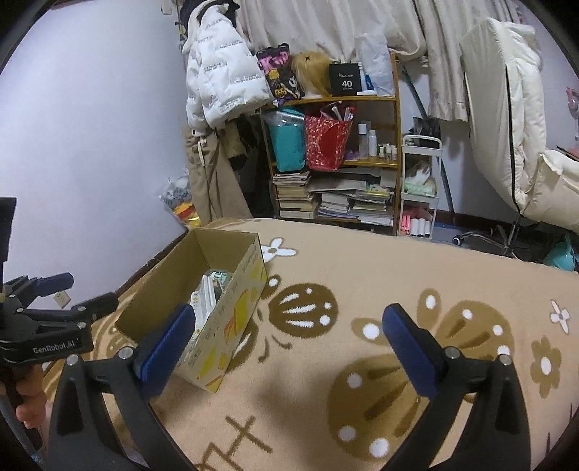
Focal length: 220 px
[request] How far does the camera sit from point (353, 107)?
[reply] 31.8 inches from the camera.
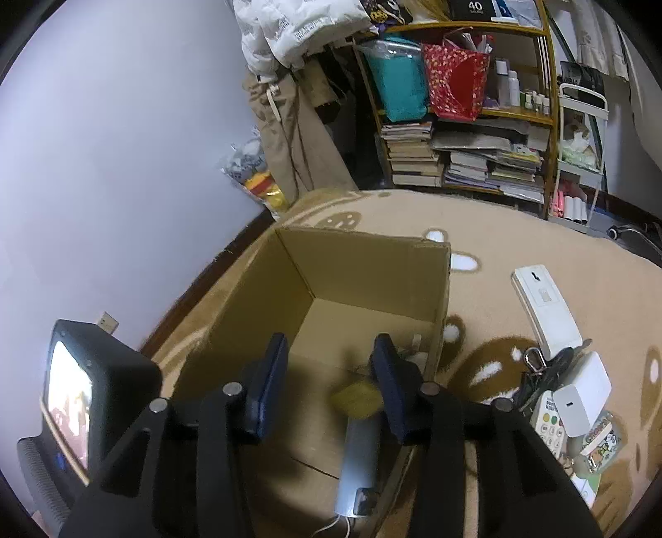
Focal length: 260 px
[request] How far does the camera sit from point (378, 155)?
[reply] 37.5 inches from the camera.
